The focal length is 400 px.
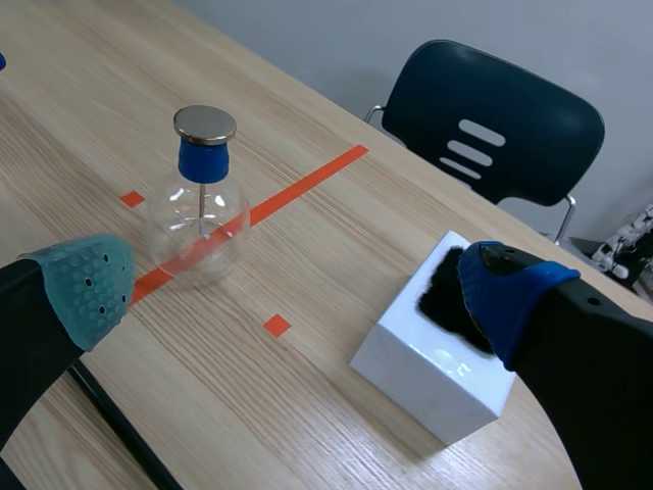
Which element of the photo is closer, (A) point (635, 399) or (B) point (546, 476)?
(A) point (635, 399)

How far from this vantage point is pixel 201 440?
0.301 metres

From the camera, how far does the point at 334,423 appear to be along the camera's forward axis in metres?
0.334

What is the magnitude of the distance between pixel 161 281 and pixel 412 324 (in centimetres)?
23.7

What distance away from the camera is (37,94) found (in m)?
0.506

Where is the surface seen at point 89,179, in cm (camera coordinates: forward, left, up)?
(43.7, 27.0, 7.1)

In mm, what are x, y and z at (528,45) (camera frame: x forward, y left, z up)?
(1145, -566, 574)

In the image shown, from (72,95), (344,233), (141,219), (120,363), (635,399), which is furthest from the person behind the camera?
(72,95)

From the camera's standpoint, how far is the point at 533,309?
0.286 ft

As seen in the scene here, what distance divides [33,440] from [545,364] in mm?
336

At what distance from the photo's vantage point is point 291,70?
118.1 centimetres

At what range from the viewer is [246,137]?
0.559m

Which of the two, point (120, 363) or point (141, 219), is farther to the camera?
point (141, 219)

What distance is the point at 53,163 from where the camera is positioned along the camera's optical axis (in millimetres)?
438

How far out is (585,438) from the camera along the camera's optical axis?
0.075 m

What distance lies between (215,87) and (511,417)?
595mm

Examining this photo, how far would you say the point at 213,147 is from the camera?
304 mm

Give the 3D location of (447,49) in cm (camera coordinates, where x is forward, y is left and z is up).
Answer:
(82.5, -23.8, 40.3)

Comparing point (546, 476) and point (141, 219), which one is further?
point (141, 219)

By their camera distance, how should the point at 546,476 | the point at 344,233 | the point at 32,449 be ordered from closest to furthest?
the point at 32,449 → the point at 546,476 → the point at 344,233

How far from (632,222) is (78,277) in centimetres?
187.0

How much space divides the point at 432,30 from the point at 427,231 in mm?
837

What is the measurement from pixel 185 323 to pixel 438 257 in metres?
0.241
